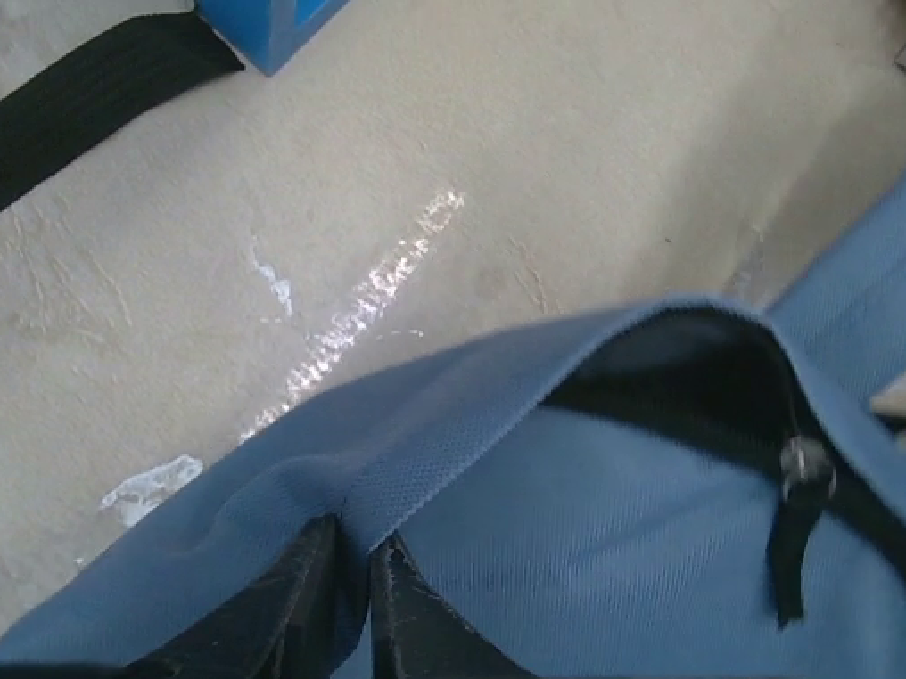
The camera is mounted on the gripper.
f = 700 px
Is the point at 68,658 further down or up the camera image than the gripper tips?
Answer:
The point at 68,658 is further down in the camera image.
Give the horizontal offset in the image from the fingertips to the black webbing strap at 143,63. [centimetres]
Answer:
From here, 7.3 cm left.
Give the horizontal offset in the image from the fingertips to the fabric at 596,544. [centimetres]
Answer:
From here, 7.2 cm right.
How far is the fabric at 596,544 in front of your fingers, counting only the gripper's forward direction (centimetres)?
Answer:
Looks like 3.4 cm.
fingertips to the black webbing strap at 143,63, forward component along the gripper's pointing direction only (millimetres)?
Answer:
Approx. 161 mm.
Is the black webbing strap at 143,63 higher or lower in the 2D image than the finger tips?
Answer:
The black webbing strap at 143,63 is higher in the 2D image.
